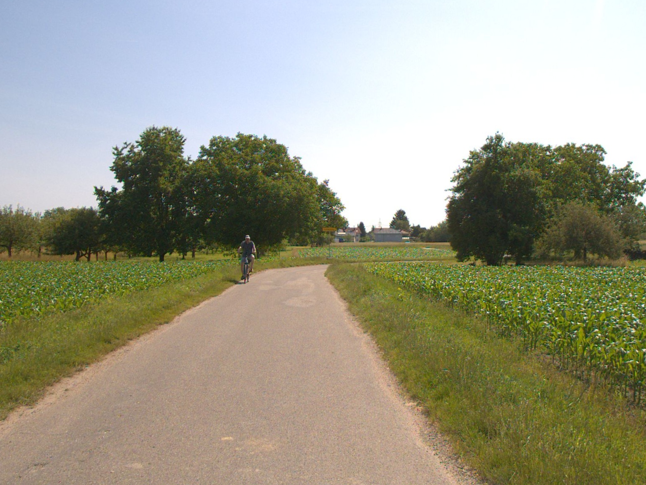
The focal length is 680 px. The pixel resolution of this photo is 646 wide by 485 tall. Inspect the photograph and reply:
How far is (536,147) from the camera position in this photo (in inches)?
2244

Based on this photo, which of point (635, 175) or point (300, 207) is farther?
point (635, 175)

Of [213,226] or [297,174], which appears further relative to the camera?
[297,174]

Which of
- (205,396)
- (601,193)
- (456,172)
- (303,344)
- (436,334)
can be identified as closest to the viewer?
(205,396)

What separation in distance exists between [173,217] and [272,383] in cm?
6159

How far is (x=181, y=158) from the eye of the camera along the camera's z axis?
71.9 m

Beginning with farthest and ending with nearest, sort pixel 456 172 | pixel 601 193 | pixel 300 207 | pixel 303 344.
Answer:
pixel 601 193, pixel 300 207, pixel 456 172, pixel 303 344

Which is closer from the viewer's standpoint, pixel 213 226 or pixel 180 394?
pixel 180 394

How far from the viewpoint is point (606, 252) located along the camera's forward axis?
46519 mm

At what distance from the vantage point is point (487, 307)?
14.3m

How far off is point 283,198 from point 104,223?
18.4 m

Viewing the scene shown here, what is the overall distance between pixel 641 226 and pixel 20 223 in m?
61.0

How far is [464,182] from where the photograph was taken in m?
54.8

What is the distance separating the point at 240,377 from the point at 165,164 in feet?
207

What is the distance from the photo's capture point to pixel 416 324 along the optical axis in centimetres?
1079

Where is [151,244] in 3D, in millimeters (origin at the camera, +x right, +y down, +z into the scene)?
(-16873, 198, 66996)

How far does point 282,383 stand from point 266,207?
5677cm

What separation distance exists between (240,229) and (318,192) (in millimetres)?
10955

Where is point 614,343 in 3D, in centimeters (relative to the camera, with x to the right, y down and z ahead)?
(431, 142, 1007)

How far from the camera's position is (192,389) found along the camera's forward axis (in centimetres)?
718

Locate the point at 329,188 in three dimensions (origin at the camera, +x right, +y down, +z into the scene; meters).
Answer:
(0.68, -5.32, 71.07)

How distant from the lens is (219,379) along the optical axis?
7681 millimetres

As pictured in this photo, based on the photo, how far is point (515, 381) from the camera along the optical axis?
6210 mm
